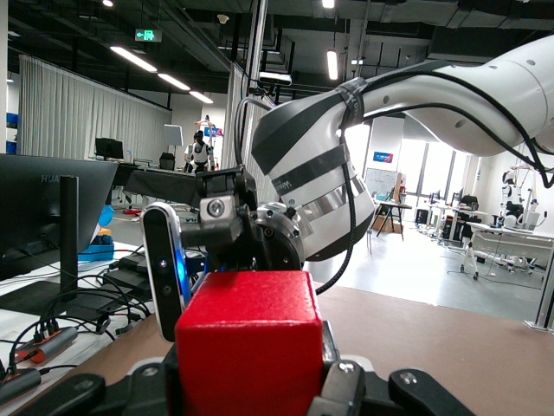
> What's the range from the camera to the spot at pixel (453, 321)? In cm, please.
118.0 cm
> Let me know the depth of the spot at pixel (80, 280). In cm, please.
104.5 cm
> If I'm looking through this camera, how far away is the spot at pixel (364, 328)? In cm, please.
102.3 cm
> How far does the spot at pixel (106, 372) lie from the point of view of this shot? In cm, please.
64.8 cm
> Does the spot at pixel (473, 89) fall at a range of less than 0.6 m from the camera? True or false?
true
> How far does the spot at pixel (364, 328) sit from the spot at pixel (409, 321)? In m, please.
0.210 m
